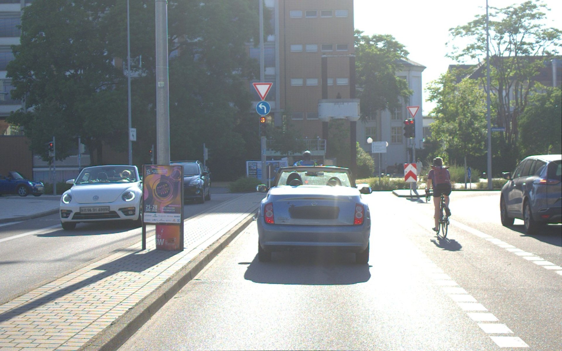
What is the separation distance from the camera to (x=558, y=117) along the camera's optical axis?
71283 millimetres

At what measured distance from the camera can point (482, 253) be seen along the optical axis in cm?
1656

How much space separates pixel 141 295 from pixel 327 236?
13.8 ft

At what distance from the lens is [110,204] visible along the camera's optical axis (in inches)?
873

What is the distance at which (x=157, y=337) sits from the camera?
8.43 metres

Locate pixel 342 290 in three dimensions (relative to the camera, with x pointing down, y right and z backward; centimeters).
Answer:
(137, 73, -1167)

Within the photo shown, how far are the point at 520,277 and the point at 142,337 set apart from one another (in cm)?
643

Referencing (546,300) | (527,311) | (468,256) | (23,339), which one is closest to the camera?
(23,339)

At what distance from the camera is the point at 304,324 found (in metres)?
9.28

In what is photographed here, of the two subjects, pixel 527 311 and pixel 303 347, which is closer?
pixel 303 347

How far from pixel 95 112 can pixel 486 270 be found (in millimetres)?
65633

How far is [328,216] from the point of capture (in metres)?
14.1

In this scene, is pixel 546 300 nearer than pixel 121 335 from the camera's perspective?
No

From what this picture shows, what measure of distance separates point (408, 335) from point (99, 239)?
1081cm

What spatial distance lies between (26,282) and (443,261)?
631 cm

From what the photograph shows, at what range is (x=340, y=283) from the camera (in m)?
12.2

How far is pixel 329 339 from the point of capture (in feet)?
27.9

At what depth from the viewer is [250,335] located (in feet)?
28.2

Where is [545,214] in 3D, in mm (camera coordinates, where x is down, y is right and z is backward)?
(845, 5373, -20213)

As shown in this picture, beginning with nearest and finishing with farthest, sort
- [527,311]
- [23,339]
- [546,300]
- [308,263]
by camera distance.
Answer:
[23,339]
[527,311]
[546,300]
[308,263]

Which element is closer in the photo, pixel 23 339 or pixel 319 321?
pixel 23 339

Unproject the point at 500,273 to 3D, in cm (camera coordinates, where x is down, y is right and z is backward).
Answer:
(138, 301, -1363)

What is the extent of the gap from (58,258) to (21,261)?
538 millimetres
